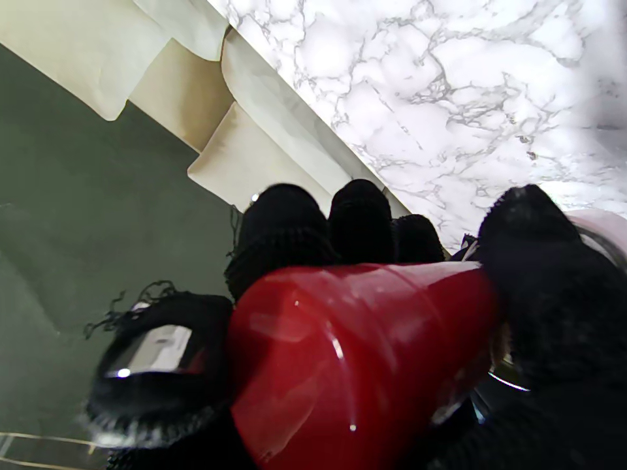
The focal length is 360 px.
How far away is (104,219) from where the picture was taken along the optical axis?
1.750 feet

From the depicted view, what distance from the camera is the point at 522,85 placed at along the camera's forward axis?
11.02 inches

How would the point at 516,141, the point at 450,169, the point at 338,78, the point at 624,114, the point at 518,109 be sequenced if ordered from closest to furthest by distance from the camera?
the point at 624,114
the point at 518,109
the point at 516,141
the point at 338,78
the point at 450,169

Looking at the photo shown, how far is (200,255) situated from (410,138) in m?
0.413

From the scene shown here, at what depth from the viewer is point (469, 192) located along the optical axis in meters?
0.489

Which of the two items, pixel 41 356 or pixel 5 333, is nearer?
pixel 5 333

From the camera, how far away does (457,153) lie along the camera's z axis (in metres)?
0.419

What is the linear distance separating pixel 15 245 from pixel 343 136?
1.488ft

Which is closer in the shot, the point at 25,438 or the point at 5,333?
the point at 5,333

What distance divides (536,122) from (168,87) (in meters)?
0.491

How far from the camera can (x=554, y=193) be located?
383 mm

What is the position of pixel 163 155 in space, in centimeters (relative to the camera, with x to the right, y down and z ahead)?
(-22.6, -12.0, 56.6)

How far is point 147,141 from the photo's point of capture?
1.793 ft

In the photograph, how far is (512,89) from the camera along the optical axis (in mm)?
289

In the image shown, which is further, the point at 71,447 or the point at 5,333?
the point at 71,447

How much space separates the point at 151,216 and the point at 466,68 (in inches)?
19.15

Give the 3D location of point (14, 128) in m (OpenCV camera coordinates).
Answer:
(-0.347, -0.124, 0.444)

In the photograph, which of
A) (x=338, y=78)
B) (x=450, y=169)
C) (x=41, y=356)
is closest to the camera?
(x=338, y=78)

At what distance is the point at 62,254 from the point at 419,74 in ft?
1.651

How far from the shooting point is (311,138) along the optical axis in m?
0.684

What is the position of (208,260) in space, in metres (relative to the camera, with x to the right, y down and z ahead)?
(-0.187, 0.046, 0.663)

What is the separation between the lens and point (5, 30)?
1.372 feet

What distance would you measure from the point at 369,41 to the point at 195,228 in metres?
0.427
